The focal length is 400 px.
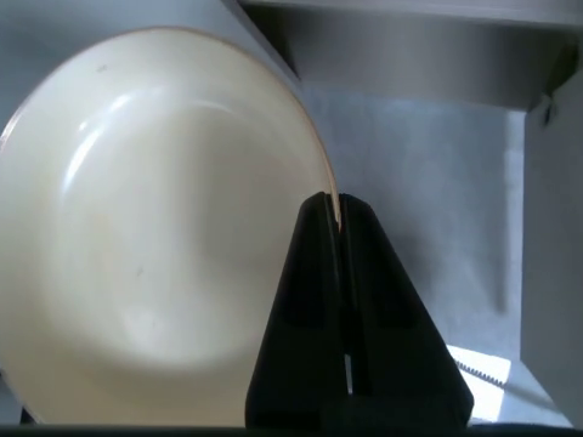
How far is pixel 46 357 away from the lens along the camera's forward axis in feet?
0.508

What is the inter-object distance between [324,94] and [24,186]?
712mm

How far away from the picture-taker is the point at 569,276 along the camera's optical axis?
396mm

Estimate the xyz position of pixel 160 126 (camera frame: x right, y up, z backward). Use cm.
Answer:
(-5.2, 3.7, -16.1)

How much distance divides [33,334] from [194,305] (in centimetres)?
6.1

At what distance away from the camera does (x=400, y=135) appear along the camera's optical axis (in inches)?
30.04

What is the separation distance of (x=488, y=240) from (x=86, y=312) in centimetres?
71.2

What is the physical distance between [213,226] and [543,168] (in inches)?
18.06

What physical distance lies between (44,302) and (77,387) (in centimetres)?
3.6

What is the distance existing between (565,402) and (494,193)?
387 millimetres

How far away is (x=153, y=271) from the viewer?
0.544 feet

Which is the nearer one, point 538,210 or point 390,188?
point 538,210

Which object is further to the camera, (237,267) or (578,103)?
(578,103)

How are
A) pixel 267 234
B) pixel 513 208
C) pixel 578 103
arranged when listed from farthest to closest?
pixel 513 208 > pixel 578 103 > pixel 267 234

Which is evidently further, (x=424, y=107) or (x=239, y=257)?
(x=424, y=107)

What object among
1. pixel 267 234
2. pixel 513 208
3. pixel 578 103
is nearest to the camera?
pixel 267 234

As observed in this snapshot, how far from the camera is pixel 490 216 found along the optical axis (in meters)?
0.717

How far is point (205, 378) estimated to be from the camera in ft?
0.505

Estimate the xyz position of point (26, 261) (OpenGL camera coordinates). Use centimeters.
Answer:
(-10.4, -1.7, -16.0)

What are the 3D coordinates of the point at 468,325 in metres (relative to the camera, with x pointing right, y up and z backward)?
(0.333, -0.203, -0.738)

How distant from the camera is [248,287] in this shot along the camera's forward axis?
0.506 ft

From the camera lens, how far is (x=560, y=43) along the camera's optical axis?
404 mm

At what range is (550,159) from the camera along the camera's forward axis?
44.3 centimetres
